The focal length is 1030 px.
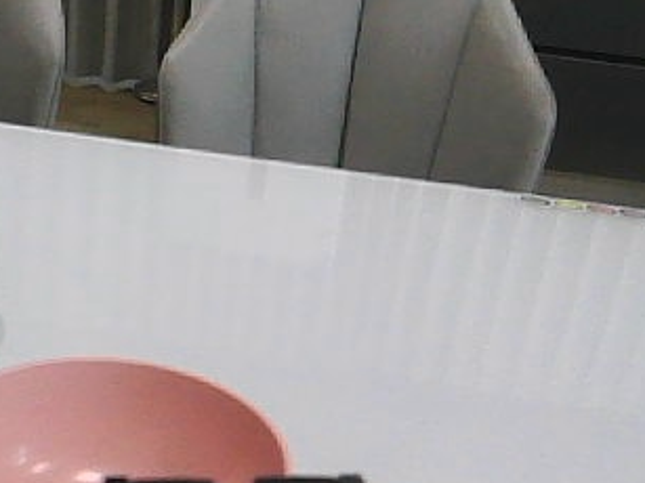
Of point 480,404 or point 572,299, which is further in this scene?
point 572,299

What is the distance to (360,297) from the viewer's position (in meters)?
0.668

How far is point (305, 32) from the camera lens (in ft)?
4.389

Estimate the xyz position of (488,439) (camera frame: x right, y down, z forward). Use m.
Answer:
(0.082, 0.099, 0.523)

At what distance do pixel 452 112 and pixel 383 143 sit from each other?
96mm

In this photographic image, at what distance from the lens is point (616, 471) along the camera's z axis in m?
0.517

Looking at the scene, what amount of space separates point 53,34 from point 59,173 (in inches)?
19.55

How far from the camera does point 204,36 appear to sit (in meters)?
1.263

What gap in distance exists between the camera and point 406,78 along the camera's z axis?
4.393ft

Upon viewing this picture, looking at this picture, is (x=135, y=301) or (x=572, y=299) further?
(x=572, y=299)

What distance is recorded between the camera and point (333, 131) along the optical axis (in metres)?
1.364

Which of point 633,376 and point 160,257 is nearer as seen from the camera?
point 633,376

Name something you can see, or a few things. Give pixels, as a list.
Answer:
- pink bowl [99, 469]

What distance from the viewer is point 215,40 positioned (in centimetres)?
127.6

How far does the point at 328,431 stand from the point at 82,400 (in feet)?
0.474

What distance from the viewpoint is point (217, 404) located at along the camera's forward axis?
406mm

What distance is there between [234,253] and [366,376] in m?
0.175

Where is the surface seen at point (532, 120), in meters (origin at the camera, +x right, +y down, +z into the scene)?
(0.244, -0.141, 1.255)
